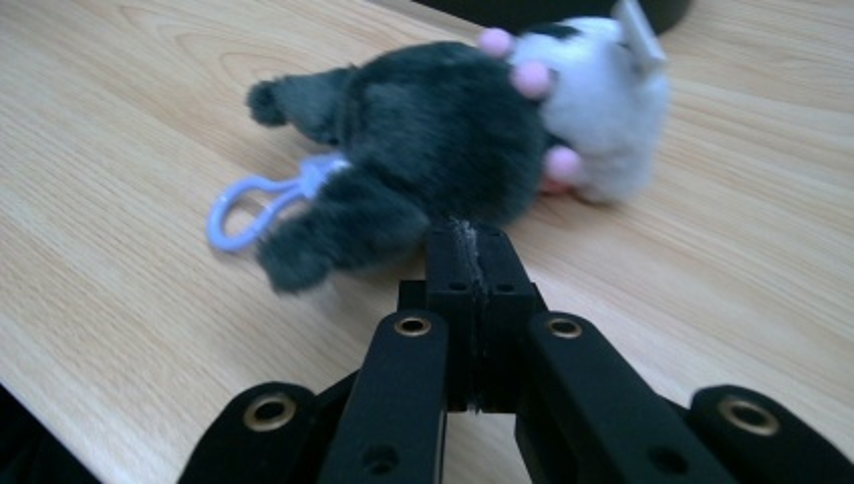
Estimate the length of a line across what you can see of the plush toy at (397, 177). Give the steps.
Physical size ≈ 5.1 cm
Edges: (370, 60), (414, 247)
Size in the image = √((414 − 370)² + (247 − 60)²) = 192 px
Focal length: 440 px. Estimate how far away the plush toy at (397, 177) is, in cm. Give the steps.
Depth = focal length × physical size / size in the image = 440 × 5.1 / 192 = 11.7 cm
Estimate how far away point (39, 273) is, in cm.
13.5
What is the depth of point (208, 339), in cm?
12.4
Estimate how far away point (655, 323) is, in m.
0.13
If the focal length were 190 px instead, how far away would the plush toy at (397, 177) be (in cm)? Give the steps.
Depth = focal length × physical size / size in the image = 190 × 5.1 / 192 = 5.0 cm
